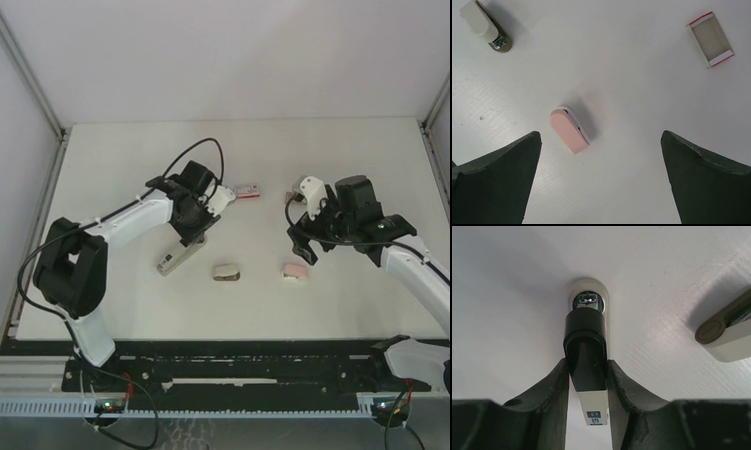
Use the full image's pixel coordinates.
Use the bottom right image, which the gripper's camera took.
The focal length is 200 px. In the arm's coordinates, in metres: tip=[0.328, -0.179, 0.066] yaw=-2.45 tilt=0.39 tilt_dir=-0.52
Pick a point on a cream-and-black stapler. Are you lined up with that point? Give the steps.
Cream-and-black stapler: at (587, 342)
Going straight down, the gripper lands at: (588, 363)
Offset right in the picture ~ 0.002 m
Offset up in the picture ~ 0.027 m
Picture right, in the arm's axes = (cos(yaw), sin(yaw)) = (cos(-2.45), sin(-2.45)) = (-0.770, -0.638)
Picture up, in the arm's axes = (-sin(yaw), cos(yaw)) = (0.638, -0.770)
Move = offset right * picture right + offset up * picture up = 0.002 * (-0.770, -0.638) + 0.027 * (0.638, -0.770) = (0.016, -0.022) m
New position = tip + move = (0.328, -0.179) + (0.016, -0.022) = (0.344, -0.201) m
Length of the move = sqrt(0.016**2 + (-0.022)**2) = 0.027 m
Lined up (within 0.02 m)? 0.027 >= 0.02, so no
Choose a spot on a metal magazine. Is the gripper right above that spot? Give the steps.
Metal magazine: at (590, 300)
Going straight down, the gripper lands at: (588, 363)
Offset right in the picture ~ -0.005 m
Offset up in the picture ~ 0.034 m
Picture right, in the arm's axes = (cos(yaw), sin(yaw)) = (cos(-2.45), sin(-2.45)) = (-0.770, -0.638)
Picture up, in the arm's axes = (-sin(yaw), cos(yaw)) = (0.638, -0.770)
Move = offset right * picture right + offset up * picture up = -0.005 * (-0.770, -0.638) + 0.034 * (0.638, -0.770) = (0.026, -0.023) m
New position = tip + move = (0.328, -0.179) + (0.026, -0.023) = (0.354, -0.202) m
Length of the move = sqrt(0.026**2 + (-0.023)**2) = 0.035 m
Lined up (within 0.02 m)? 0.035 >= 0.02, so no
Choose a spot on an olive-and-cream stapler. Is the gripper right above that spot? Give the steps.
Olive-and-cream stapler: at (740, 321)
Going straight down, the gripper lands at: (588, 363)
Offset right in the picture ~ 0.113 m
Offset up in the picture ~ 0.023 m
Picture right, in the arm's axes = (cos(yaw), sin(yaw)) = (cos(-2.45), sin(-2.45)) = (-0.770, -0.638)
Picture up, in the arm's axes = (-sin(yaw), cos(yaw)) = (0.638, -0.770)
Move = offset right * picture right + offset up * picture up = 0.113 * (-0.770, -0.638) + 0.023 * (0.638, -0.770) = (-0.072, -0.090) m
New position = tip + move = (0.328, -0.179) + (-0.072, -0.090) = (0.256, -0.269) m
Length of the move = sqrt((-0.072)**2 + (-0.090)**2) = 0.115 m
Lined up (within 0.02 m)? 0.115 >= 0.02, so no
